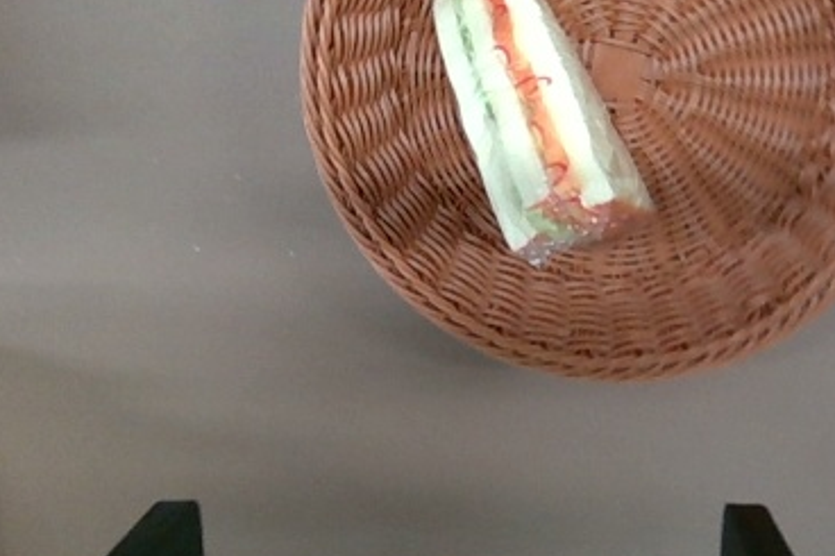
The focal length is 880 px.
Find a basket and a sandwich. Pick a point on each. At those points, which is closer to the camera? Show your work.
Basket: pixel (779, 21), depth ≈ 42.3 cm
Sandwich: pixel (529, 121), depth ≈ 35.5 cm
Compare the depths: 35.5 < 42.3
Answer: sandwich
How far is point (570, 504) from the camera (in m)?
0.52
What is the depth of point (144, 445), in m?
0.52
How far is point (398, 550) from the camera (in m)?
0.53
